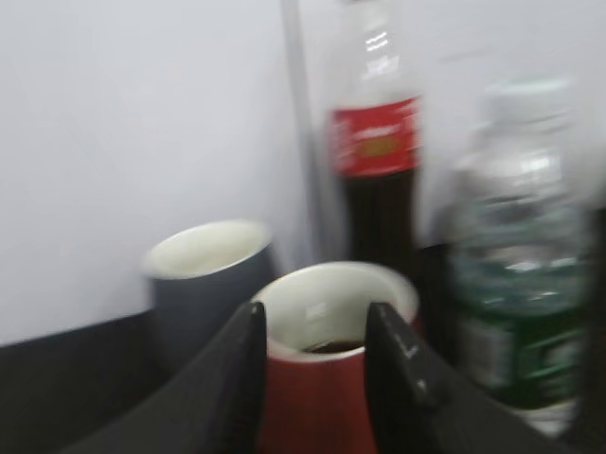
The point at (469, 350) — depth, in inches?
8.8 in
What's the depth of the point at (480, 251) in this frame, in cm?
20.5 cm
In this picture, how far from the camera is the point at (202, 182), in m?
0.382 m
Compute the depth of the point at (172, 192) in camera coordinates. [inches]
15.0 in
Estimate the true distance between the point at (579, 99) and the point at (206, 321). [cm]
38.3 cm
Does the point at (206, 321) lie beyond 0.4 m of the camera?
no
